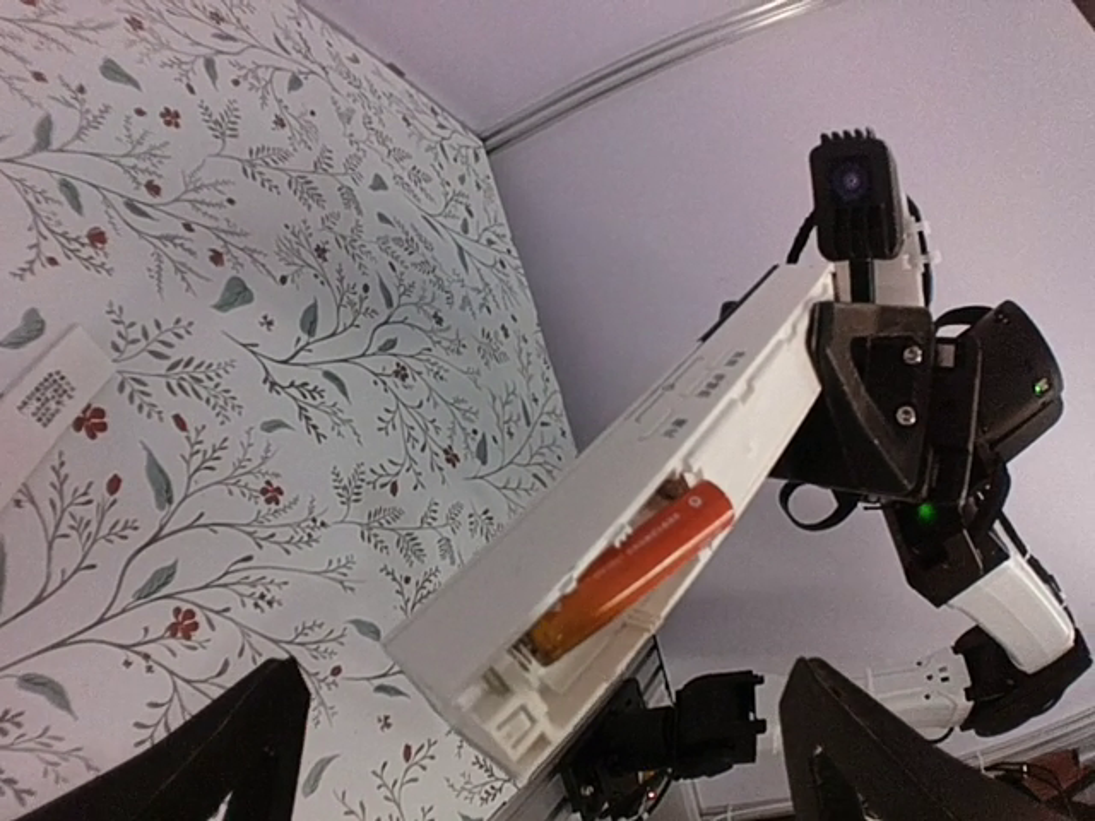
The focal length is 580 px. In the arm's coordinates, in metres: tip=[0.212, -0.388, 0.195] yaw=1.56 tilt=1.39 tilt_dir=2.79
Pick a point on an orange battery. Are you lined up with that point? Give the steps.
Orange battery: pixel (693, 520)
Spot straight below the gripper: (544, 703)
Error right in the picture ≈ -0.004 m
Error up in the picture ≈ 0.026 m
Picture right, in the arm's axes = (cos(yaw), sin(yaw)) = (cos(1.56), sin(1.56)) = (0.011, 1.000)
Picture up, in the arm's axes = (-sin(yaw), cos(yaw)) = (-1.000, 0.011)
Move = error right × picture right + error up × picture up = -0.004 × (0.011, 1.000) + 0.026 × (-1.000, 0.011) = (-0.026, -0.004) m
Target = tip + move = (0.212, -0.388) + (-0.026, -0.004) = (0.186, -0.392) m
Distance to move = √((-0.026)² + (-0.004)²) = 0.026 m
Lined up (within 0.02 m)? 0.026 ≥ 0.02, so no
